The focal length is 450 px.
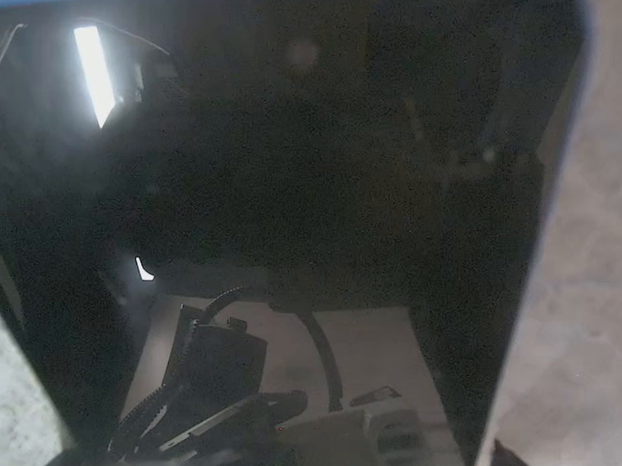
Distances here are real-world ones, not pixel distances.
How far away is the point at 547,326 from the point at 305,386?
0.043 metres

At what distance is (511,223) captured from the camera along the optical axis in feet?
0.215

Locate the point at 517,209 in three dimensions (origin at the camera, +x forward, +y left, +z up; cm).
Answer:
(6.4, -2.9, 0.3)

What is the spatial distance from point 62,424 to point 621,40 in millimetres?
106

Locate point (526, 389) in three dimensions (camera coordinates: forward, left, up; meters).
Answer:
(0.088, -0.040, -0.027)

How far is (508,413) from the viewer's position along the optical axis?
92mm

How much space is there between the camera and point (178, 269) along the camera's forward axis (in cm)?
6.8

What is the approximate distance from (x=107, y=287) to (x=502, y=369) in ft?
0.227

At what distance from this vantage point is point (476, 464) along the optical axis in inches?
4.00

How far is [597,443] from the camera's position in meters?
0.100

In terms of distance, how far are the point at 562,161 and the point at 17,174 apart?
0.072m

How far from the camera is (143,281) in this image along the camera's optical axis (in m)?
0.068

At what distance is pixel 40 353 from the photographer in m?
0.075

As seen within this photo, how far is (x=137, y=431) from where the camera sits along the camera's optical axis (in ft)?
0.291

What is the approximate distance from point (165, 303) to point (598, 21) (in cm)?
6.8

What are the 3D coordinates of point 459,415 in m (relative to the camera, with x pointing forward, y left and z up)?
(0.091, -0.029, -0.033)

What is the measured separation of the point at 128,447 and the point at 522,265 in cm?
8.1

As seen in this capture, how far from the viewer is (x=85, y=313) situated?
7.1 centimetres
